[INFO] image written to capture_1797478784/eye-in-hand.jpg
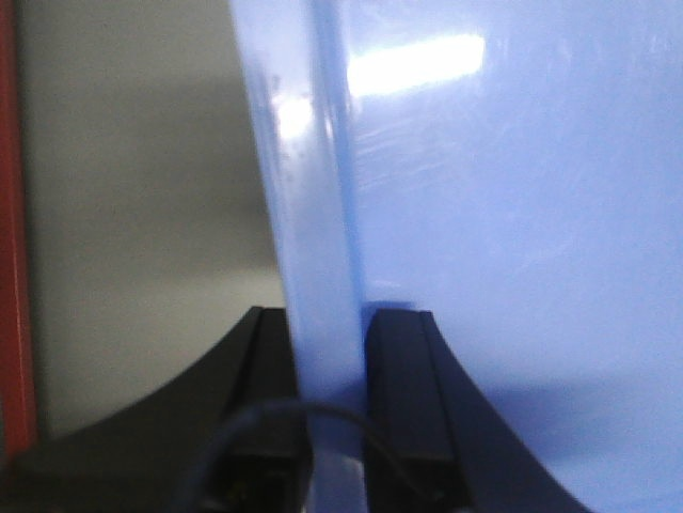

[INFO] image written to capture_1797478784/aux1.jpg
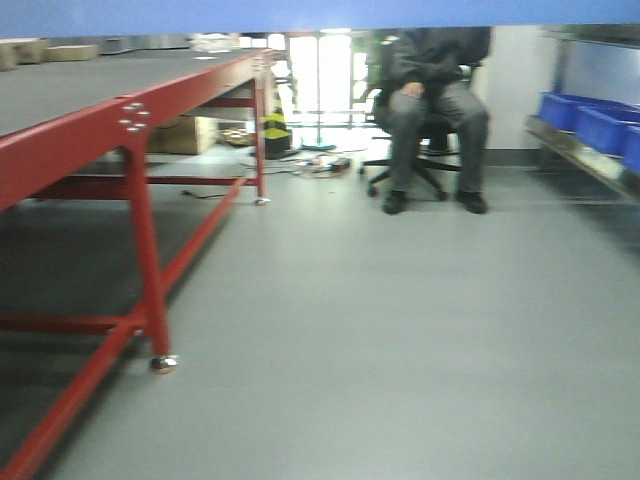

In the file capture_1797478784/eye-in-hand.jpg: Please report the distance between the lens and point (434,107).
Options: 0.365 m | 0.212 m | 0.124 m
0.124 m

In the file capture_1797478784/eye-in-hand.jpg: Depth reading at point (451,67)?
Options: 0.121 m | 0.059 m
0.121 m

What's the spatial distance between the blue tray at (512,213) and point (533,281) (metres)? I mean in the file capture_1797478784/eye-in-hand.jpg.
0.019 m

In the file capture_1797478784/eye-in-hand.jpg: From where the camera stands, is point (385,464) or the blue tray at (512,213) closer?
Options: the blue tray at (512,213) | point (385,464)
point (385,464)

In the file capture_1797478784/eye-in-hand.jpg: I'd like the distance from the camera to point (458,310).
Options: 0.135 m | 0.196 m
0.135 m

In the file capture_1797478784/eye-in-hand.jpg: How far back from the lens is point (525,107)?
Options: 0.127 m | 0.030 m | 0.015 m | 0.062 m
0.127 m

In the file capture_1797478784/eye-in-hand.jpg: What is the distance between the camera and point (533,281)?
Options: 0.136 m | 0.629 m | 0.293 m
0.136 m

